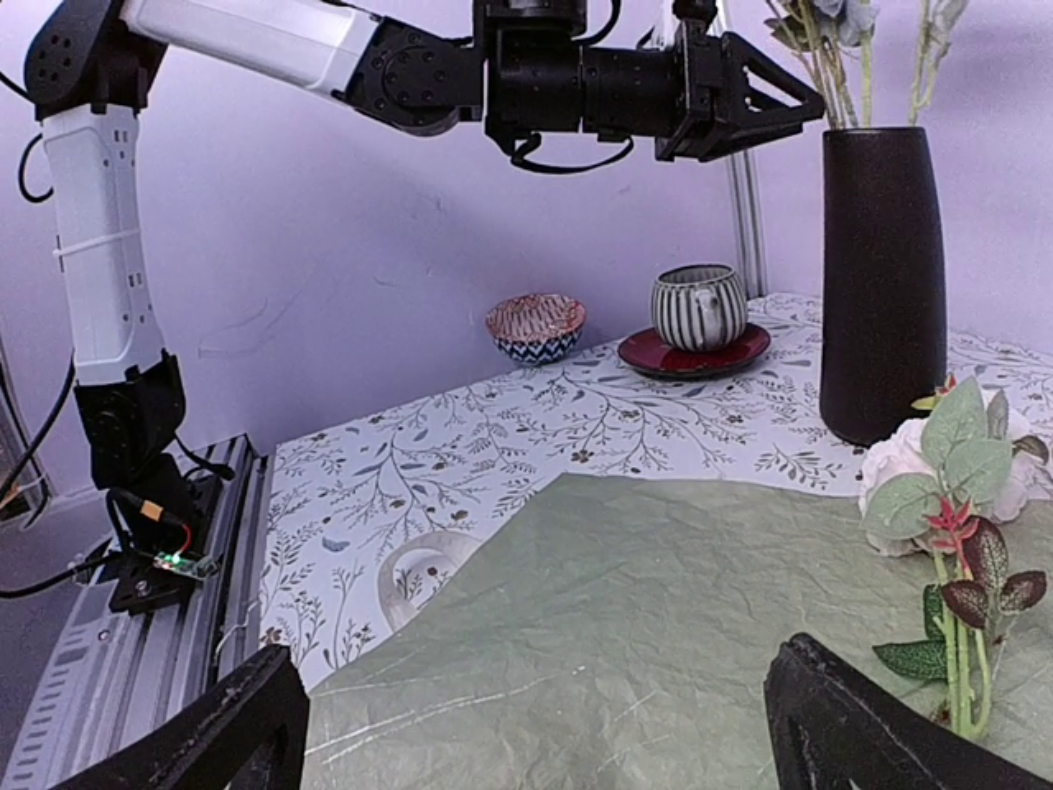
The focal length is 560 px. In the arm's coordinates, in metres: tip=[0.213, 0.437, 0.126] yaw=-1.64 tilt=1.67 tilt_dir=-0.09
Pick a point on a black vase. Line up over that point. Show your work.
Black vase: at (882, 255)
Where the gripper would land: below the image
Error right in the image ≈ 0.230 m
Error up in the image ≈ 0.238 m
Image right, in the arm's axes = (cos(yaw), sin(yaw)) = (cos(-1.64), sin(-1.64)) = (-0.069, -0.998)
Image up, in the arm's axes = (-sin(yaw), cos(yaw)) = (0.998, -0.069)
Move = error right × image right + error up × image up = 0.230 × (-0.069, -0.998) + 0.238 × (0.998, -0.069) = (0.222, -0.246) m
New position = tip + move = (0.213, 0.437) + (0.222, -0.246) = (0.435, 0.191) m
Distance to move = √(0.222² + (-0.246)²) = 0.331 m
Already lined up (within 0.02 m)? 0.331 ≥ 0.02, so no
